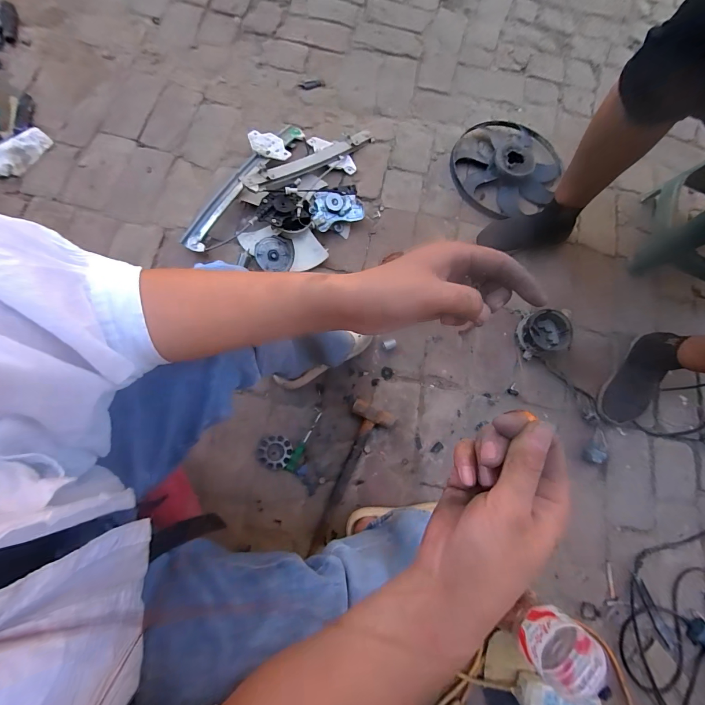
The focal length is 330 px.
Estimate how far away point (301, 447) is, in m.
0.758
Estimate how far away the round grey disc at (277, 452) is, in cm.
76.3
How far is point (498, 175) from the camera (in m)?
0.932
